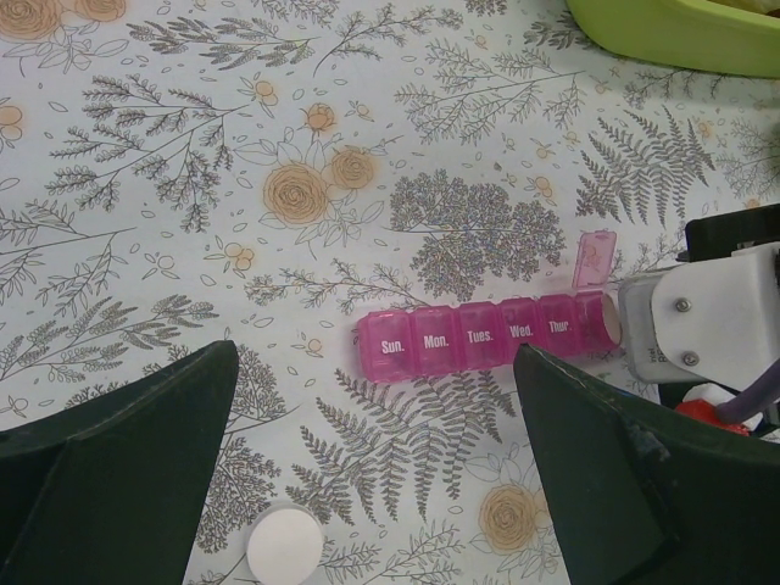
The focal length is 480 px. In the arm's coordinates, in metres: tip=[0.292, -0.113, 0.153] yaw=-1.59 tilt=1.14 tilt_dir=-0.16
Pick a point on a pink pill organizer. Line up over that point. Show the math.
Pink pill organizer: at (475, 335)
Where the gripper would land: (306, 381)
Gap right in the picture ≈ 0.094 m
Gap up in the picture ≈ 0.028 m
Picture right, in the arm's axes = (cos(yaw), sin(yaw)) = (cos(-1.59), sin(-1.59)) = (-0.019, -1.000)
Picture up, in the arm's axes = (-sin(yaw), cos(yaw)) = (1.000, -0.019)
Move = gap right * picture right + gap up * picture up = 0.094 * (-0.019, -1.000) + 0.028 * (1.000, -0.019) = (0.026, -0.095) m
Target = tip + move = (0.292, -0.113) + (0.026, -0.095) = (0.318, -0.208) m
Distance to move = sqrt(0.026^2 + (-0.095)^2) = 0.098 m
Lined up already (within 0.02 m)? 0.098 >= 0.02, so no
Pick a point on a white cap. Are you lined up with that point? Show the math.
White cap: at (285, 542)
Where the gripper would land: (306, 381)
Gap right in the picture ≈ -0.008 m
Gap up in the picture ≈ -0.083 m
Picture right, in the arm's axes = (cos(yaw), sin(yaw)) = (cos(-1.59), sin(-1.59)) = (-0.019, -1.000)
Picture up, in the arm's axes = (-sin(yaw), cos(yaw)) = (1.000, -0.019)
Move = gap right * picture right + gap up * picture up = -0.008 * (-0.019, -1.000) + (-0.083) * (1.000, -0.019) = (-0.083, 0.010) m
Target = tip + move = (0.292, -0.113) + (-0.083, 0.010) = (0.209, -0.103) m
Distance to move = sqrt((-0.083)^2 + 0.010^2) = 0.084 m
Lined up (within 0.02 m)? 0.084 >= 0.02, so no
